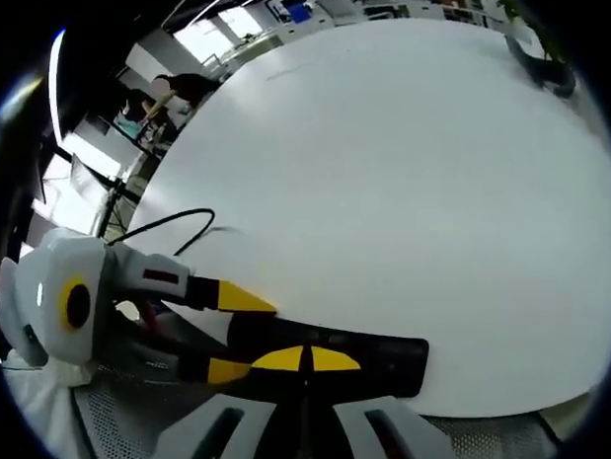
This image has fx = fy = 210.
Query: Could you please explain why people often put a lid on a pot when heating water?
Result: A lid traps heat and steam, so the water boils sooner and uses less energy.
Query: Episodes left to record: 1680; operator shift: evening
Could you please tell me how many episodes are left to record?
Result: 1680 episodes
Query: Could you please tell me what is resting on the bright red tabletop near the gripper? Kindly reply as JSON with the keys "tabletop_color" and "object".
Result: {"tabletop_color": "white, not red", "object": "a long black object"}
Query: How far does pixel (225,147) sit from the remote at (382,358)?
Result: It's about 38.5 centimeters.
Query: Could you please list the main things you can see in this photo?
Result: White table, robot grippers, long black object, black cable, office background
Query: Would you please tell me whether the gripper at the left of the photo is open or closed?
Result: The gripper at the left is open, with a gap between its yellow-tipped fingers.
